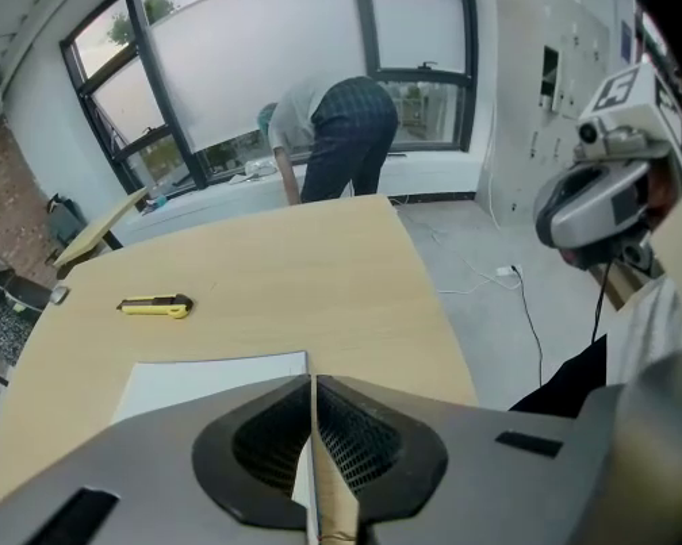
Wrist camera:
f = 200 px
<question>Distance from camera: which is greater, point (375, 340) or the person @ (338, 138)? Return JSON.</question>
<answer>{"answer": "person @ (338, 138)"}</answer>
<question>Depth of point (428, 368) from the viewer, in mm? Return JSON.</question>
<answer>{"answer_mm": 161}</answer>
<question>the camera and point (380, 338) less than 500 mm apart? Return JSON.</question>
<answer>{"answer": true}</answer>
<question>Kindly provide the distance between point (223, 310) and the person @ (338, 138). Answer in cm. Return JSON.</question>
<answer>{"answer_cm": 70.2}</answer>
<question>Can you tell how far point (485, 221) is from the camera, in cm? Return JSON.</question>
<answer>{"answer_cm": 157.5}</answer>
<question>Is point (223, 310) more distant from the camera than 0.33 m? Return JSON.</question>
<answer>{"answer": false}</answer>
